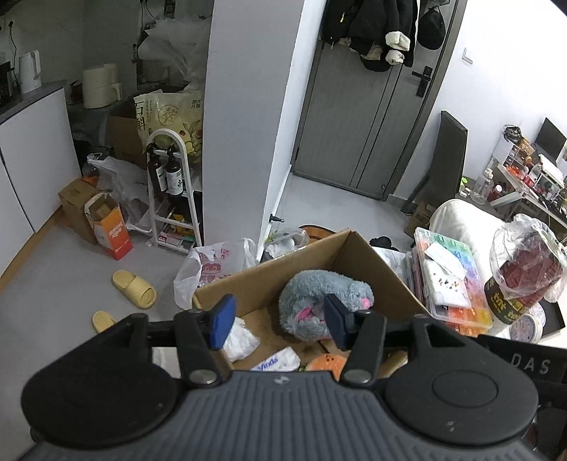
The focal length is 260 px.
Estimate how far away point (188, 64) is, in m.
0.788
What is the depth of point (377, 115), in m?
1.470
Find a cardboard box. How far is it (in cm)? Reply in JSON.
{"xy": [103, 212], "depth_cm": 97.1}
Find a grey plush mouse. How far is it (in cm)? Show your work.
Position in the image: (302, 316)
Edges: (283, 328), (349, 278)
Size in pixels = √((349 − 283)² + (328 − 278)²) = 83 px
Physical size ≈ 8.8 cm
Depth = focal length × physical size ÷ size in pixels = 260 × 8.8 ÷ 83 = 27.6 cm
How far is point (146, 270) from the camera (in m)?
1.106
